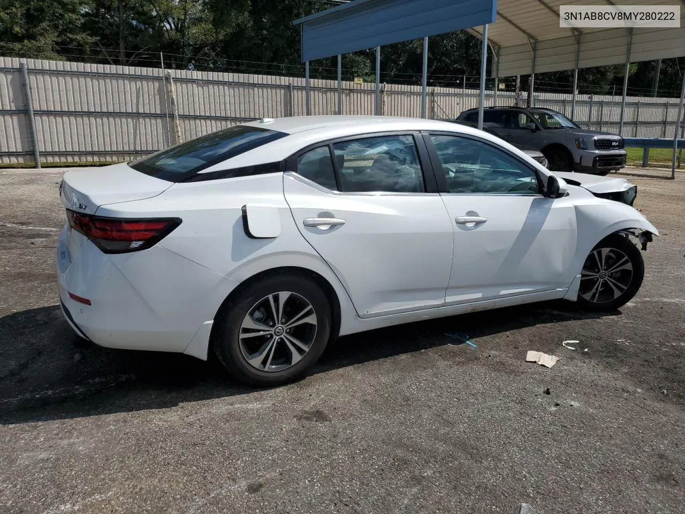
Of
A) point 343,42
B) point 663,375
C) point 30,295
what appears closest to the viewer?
point 663,375

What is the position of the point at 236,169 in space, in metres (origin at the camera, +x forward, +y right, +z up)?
(3.37, -0.62, 0.51)

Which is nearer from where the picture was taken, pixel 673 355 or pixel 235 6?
pixel 673 355

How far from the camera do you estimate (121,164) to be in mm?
4215

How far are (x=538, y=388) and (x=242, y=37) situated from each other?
95.3ft

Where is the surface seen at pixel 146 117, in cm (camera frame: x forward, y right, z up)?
(1680, -569, 405)

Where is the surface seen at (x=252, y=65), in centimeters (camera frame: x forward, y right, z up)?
(2947, -456, 974)

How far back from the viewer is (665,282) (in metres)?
5.97

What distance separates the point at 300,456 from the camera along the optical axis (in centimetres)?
285

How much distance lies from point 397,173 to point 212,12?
29.0 m

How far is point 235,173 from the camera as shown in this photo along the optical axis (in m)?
3.36

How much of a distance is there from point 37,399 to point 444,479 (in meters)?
2.32

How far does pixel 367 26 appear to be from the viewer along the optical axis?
13.4 m

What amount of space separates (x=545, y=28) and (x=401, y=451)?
60.3ft

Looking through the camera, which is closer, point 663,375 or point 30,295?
point 663,375

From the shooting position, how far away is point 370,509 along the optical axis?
2.48 meters

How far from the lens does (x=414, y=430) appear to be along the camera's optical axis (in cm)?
310

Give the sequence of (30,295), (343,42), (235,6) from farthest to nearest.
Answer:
(235,6) > (343,42) > (30,295)

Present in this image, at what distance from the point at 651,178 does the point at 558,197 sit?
45.6 ft

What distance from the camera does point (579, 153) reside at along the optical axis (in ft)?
44.6

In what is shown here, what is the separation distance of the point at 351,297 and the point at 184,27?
3385cm

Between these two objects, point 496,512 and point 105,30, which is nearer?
point 496,512

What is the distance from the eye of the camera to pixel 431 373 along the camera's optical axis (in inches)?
149
